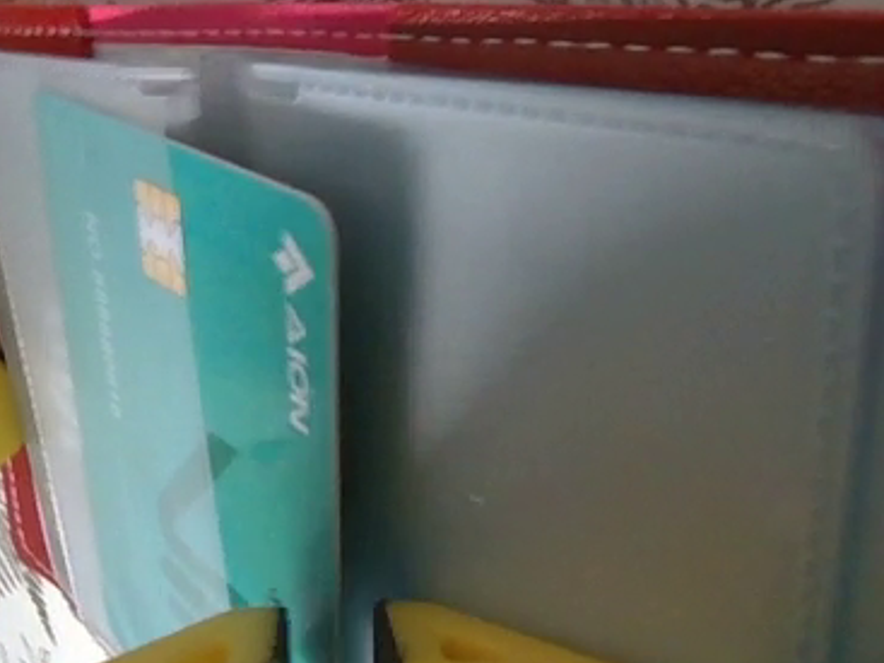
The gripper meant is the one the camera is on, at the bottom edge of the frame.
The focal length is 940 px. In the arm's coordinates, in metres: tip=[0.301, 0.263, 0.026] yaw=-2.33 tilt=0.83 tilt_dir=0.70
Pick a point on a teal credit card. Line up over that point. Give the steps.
Teal credit card: pixel (184, 411)
Spot straight below the gripper: (342, 642)
Offset right in the image ≈ -0.028 m
Offset up in the image ≈ 0.015 m
Image right, in the arm's axes = (cos(yaw), sin(yaw)) = (cos(-2.33), sin(-2.33)) = (-0.688, -0.725)
Image up, in the arm's axes = (-sin(yaw), cos(yaw)) = (0.725, -0.688)
Move = offset right * image right + offset up * image up = -0.028 * (-0.688, -0.725) + 0.015 * (0.725, -0.688) = (0.030, 0.010) m
Target = tip + move = (0.301, 0.263) + (0.030, 0.010) = (0.331, 0.273) m
Length of the move = sqrt(0.030^2 + 0.010^2) = 0.032 m
Lined up to begin with (within 0.02 m)? 0.032 >= 0.02, so no
